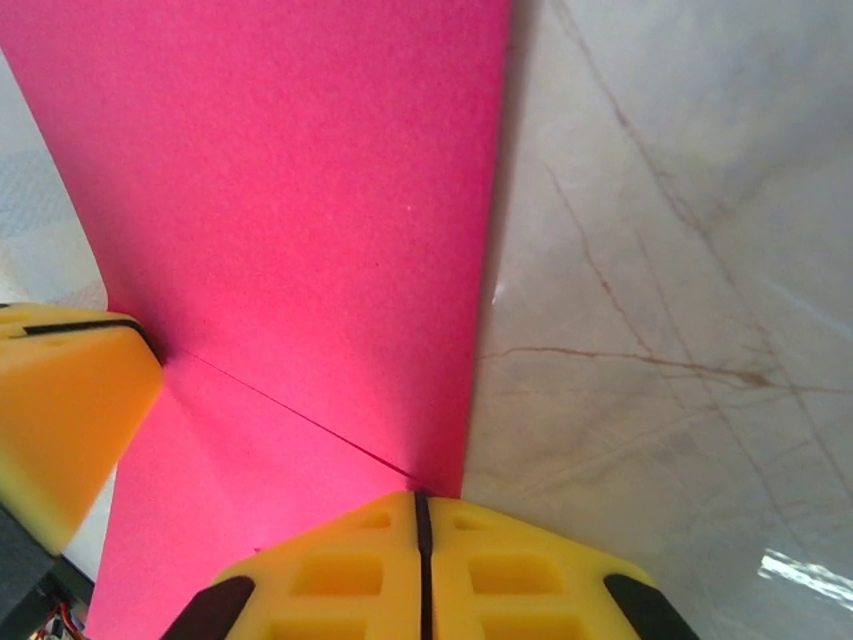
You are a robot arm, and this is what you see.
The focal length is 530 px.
Input: What move in the plane perpendicular to the gripper's axis makes the tool tip face the paper near (276, 166) head-on?
A) right: 21 millimetres and down: 60 millimetres
B) right: 21 millimetres and up: 60 millimetres
C) left: 21 millimetres and up: 60 millimetres
D) left: 21 millimetres and down: 60 millimetres
Output: C
Input: What advance is still needed to bring the fingertips level with the paper near (276, 166), in mm?
Output: 6 millimetres
